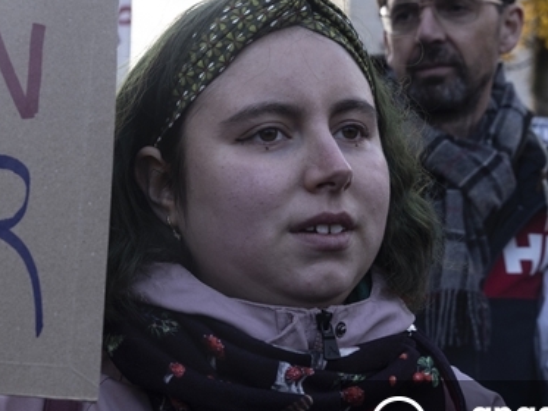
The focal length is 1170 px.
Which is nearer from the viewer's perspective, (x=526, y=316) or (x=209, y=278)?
(x=209, y=278)

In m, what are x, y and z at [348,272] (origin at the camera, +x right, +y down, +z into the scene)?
(0.10, 0.09, 1.59)

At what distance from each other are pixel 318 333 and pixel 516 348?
1.29m

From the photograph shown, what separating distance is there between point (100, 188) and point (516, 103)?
1959mm

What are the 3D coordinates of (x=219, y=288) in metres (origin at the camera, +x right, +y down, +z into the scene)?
(-0.08, 0.12, 1.63)

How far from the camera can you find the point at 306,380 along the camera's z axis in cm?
152

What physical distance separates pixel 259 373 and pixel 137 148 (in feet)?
1.36

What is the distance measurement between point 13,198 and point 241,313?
1.39 feet

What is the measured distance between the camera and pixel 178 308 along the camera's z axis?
156 centimetres

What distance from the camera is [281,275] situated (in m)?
1.57

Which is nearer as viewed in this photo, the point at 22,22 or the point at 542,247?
the point at 22,22

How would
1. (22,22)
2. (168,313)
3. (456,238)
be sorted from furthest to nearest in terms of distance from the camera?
(456,238) > (168,313) > (22,22)

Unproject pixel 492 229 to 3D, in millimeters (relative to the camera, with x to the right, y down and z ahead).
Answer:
(530, 60, 2872)

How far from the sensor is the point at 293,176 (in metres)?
1.57

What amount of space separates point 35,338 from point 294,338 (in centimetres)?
45

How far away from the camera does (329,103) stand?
5.31 ft

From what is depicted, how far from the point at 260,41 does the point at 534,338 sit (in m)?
1.42

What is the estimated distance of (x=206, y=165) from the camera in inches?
63.0

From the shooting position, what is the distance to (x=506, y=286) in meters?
2.85

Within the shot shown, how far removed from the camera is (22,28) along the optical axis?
127 cm

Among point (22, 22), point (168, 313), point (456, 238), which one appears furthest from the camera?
point (456, 238)

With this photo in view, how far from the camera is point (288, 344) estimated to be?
1578 millimetres

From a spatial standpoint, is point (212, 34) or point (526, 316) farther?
point (526, 316)
